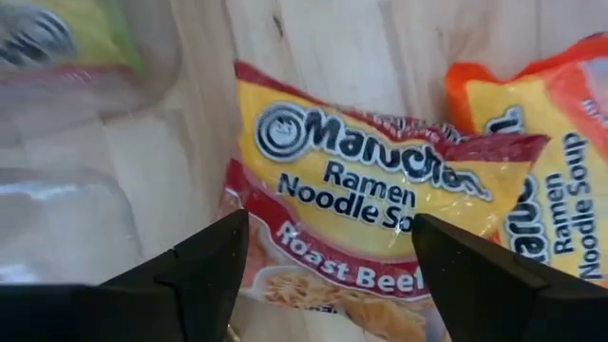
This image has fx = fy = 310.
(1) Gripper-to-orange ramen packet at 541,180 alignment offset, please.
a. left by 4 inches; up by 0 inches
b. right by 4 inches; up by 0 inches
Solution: b. right by 4 inches; up by 0 inches
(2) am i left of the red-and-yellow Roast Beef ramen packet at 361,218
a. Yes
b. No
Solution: a. Yes
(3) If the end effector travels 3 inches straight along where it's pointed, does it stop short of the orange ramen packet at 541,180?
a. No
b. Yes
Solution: a. No
